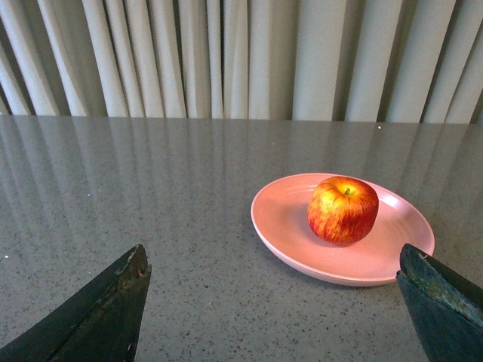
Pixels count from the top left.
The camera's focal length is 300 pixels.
Query: Is it the plate at (x=287, y=234) or the apple at (x=344, y=210) that's closer to the camera? Reply in plain English.
Result: The apple.
Query: For a two-finger grasp, how wide is the apple at (x=344, y=210)? Reply in plain English.
Result: Best guess: 6.7cm.
Query: how far is the apple at (x=344, y=210) from the plate at (x=287, y=234) in real life
Reply in plain English.
Result: About 7.7cm, straight-line.
